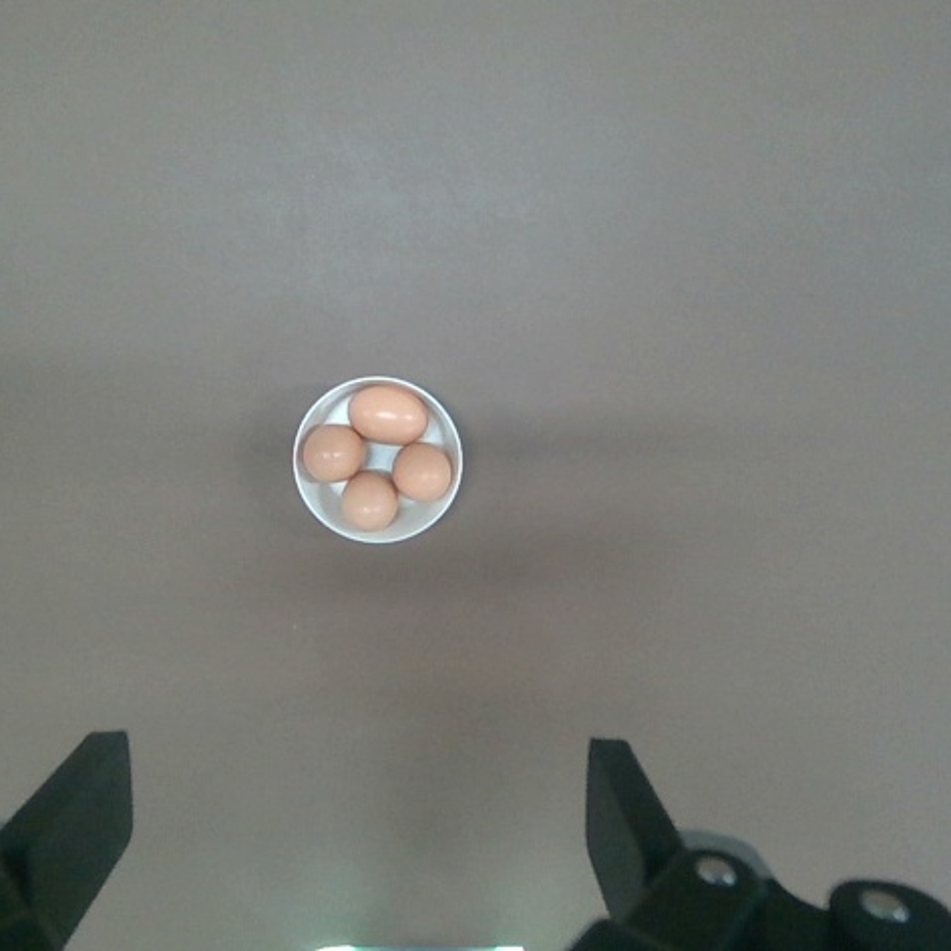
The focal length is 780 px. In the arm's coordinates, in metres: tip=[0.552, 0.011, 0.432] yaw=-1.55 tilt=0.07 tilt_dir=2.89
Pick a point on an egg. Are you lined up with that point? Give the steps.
Egg: pixel (387, 413)
Going straight down, the gripper lands at: (407, 449)
Offset right in the picture ≈ -0.014 m
Offset up in the picture ≈ 0.027 m
Picture right, in the arm's axes = (cos(yaw), sin(yaw)) = (cos(-1.55), sin(-1.55)) = (0.021, -1.000)
Picture up, in the arm's axes = (-sin(yaw), cos(yaw)) = (1.000, 0.021)
Move = offset right · picture right + offset up · picture up = -0.014 · (0.021, -1.000) + 0.027 · (1.000, 0.021) = (0.027, 0.015) m
Goal = tip + move = (0.552, 0.011) + (0.027, 0.015) = (0.579, 0.026) m
Distance to move = √(0.027² + 0.015²) = 0.031 m
Lined up (within 0.02 m)? 0.031 ≥ 0.02, so no
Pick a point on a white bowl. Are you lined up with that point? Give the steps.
White bowl: pixel (415, 517)
Going straight down, the gripper lands at: (407, 449)
Offset right in the picture ≈ 0.004 m
Offset up in the picture ≈ -0.049 m
Picture right, in the arm's axes = (cos(yaw), sin(yaw)) = (cos(-1.55), sin(-1.55)) = (0.021, -1.000)
Picture up, in the arm's axes = (-sin(yaw), cos(yaw)) = (1.000, 0.021)
Move = offset right · picture right + offset up · picture up = 0.004 · (0.021, -1.000) + (-0.049) · (1.000, 0.021) = (-0.049, -0.005) m
Goal = tip + move = (0.552, 0.011) + (-0.049, -0.005) = (0.503, 0.006) m
Distance to move = √((-0.049)² + (-0.005)²) = 0.049 m
Lined up (within 0.02 m)? 0.049 ≥ 0.02, so no
